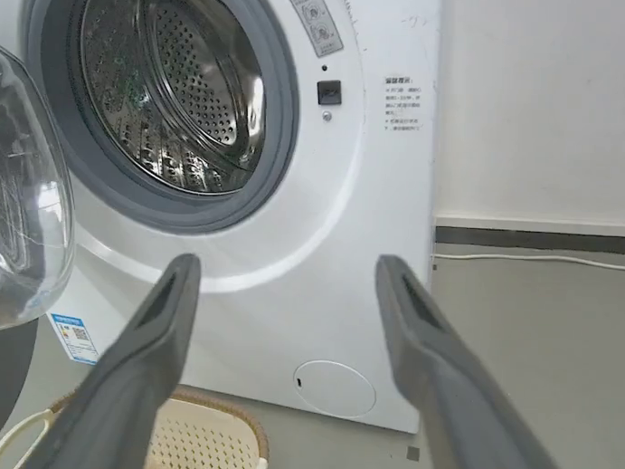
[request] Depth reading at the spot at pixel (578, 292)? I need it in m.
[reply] 0.879 m.
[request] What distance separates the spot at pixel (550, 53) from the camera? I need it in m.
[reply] 0.817 m.
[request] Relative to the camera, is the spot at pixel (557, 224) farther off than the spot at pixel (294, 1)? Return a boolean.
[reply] True
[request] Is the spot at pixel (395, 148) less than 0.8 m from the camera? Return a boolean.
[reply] True
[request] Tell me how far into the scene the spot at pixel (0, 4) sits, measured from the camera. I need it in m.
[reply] 0.467 m.
